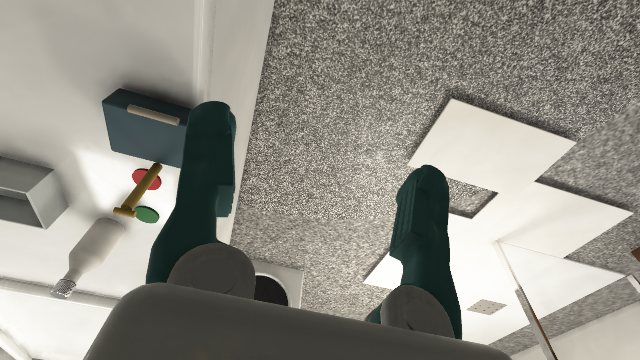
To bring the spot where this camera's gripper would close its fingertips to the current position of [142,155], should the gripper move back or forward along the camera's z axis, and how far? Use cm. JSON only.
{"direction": "forward", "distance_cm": 37.3}

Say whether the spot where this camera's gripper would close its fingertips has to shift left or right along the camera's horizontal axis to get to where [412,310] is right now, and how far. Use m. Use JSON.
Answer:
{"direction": "right", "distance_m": 0.021}

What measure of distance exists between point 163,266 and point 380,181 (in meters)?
1.72

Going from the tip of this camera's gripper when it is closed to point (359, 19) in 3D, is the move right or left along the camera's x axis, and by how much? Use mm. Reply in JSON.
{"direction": "right", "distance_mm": 158}

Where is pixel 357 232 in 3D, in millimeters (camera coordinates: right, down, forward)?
(268, 376, 2071)

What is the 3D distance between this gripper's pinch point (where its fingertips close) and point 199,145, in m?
0.05

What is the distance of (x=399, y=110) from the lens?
4.683ft

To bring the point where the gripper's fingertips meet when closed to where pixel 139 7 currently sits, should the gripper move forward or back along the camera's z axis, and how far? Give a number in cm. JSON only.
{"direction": "forward", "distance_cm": 26.8}

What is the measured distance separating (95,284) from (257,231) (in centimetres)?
122.7

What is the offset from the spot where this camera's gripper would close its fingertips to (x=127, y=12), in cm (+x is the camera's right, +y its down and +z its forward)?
(-26.4, -21.8, 27.2)

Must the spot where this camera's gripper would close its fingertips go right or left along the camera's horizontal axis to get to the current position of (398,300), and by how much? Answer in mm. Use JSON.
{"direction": "right", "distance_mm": 18}

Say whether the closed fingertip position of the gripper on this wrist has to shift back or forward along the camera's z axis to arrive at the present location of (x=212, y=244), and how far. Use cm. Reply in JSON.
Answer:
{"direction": "back", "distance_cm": 5.5}

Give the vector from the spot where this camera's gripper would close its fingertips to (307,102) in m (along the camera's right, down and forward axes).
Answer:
(-0.063, -0.371, 1.300)

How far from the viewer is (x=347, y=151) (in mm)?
1606

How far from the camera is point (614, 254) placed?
82.42 inches

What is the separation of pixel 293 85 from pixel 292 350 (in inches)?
55.62

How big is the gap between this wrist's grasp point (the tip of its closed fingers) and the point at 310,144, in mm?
1477

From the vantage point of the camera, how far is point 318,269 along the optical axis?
7.935 ft

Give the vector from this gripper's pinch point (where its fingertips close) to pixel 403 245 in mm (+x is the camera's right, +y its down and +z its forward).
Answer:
(27, 33, -24)

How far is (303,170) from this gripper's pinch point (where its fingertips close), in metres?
1.59
